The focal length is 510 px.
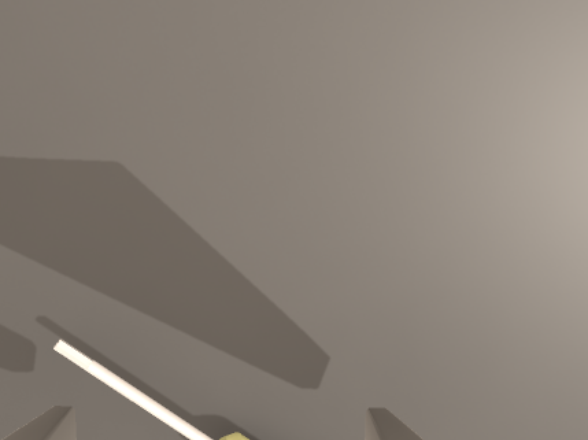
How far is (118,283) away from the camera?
12.9 centimetres

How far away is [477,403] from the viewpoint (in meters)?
0.144

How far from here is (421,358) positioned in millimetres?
138

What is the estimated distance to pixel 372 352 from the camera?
0.137 m

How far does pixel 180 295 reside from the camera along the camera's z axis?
0.130 metres

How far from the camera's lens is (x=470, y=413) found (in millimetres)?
145

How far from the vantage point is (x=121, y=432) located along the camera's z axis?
0.149 m

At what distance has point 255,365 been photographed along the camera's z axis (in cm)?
13.9
